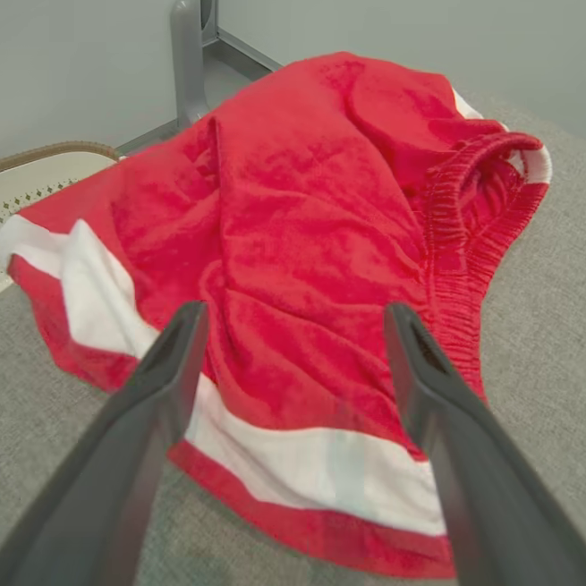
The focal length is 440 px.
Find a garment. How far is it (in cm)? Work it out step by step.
Pixel: (339, 200)
Edge pixels: (4, 226), (477, 341)
Size in pixels = √((477 - 4)² + (341 - 226)²) = 487 px
Real size ≈ 19.3 cm
Distance from the camera = focal length × real size / size in pixels = 440 × 19.3 / 487 = 17.4 cm
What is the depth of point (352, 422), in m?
0.13
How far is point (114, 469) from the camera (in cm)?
6.5
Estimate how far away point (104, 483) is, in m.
0.06
